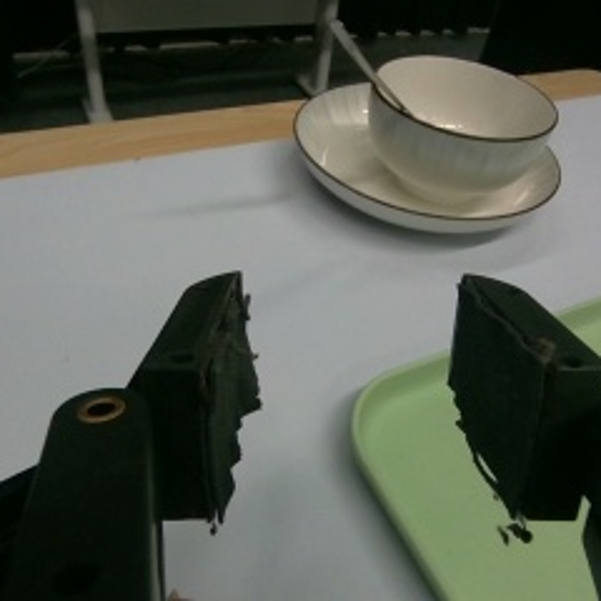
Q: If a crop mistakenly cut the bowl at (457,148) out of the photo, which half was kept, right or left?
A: Left.
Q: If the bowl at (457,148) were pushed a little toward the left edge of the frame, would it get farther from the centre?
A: No.
